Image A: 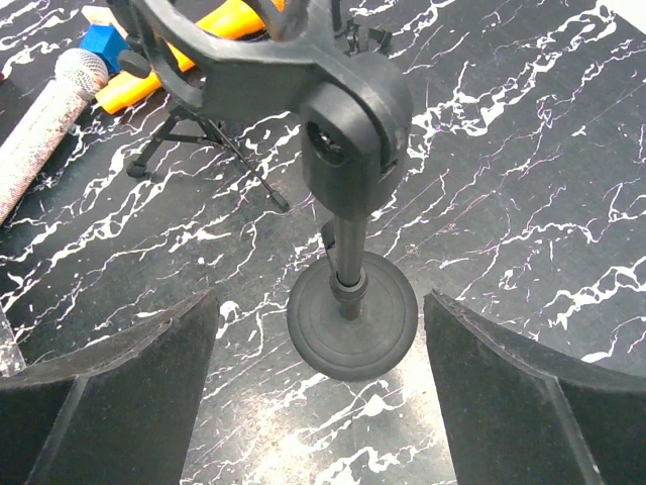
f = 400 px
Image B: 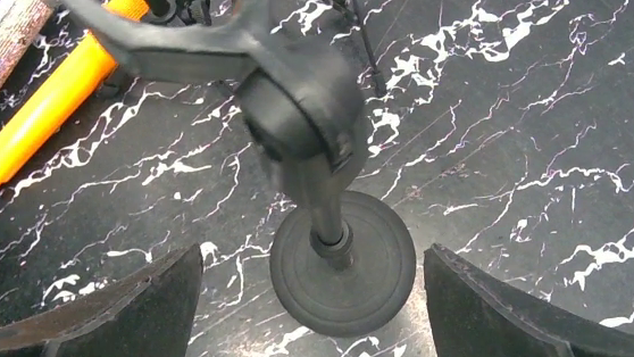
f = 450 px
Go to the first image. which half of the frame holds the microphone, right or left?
left
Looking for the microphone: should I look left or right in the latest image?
left
